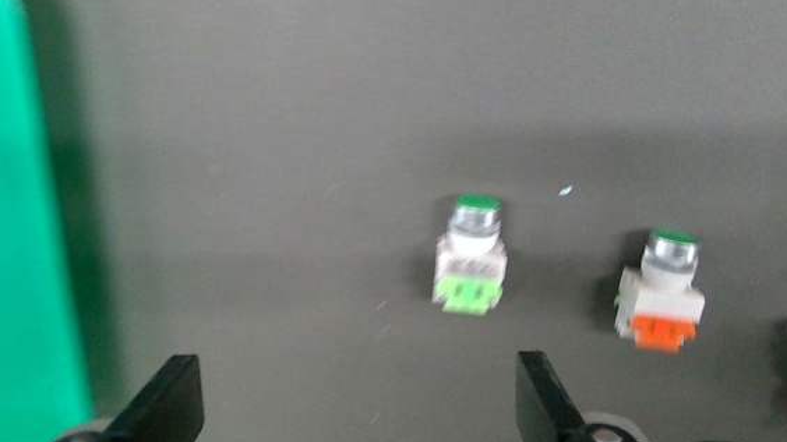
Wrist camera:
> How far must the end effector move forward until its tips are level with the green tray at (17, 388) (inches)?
8.3
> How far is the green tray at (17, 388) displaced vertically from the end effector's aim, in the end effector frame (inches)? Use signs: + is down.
4.0
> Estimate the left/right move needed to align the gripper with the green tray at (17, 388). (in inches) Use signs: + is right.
-10.2
